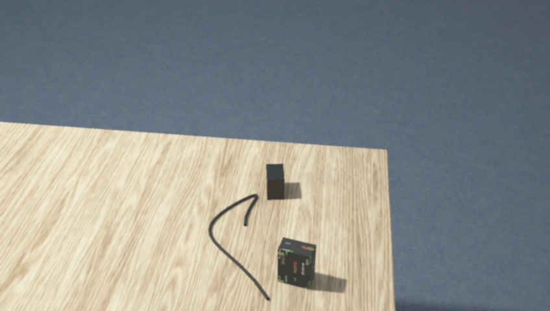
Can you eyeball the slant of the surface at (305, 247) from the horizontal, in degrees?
0
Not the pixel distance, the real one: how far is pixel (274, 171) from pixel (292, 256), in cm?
25
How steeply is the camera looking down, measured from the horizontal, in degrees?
37
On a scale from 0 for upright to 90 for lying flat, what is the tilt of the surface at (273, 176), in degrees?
88
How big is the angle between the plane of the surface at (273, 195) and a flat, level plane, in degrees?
90
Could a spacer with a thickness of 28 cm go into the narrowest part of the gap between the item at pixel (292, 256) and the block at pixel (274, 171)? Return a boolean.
False
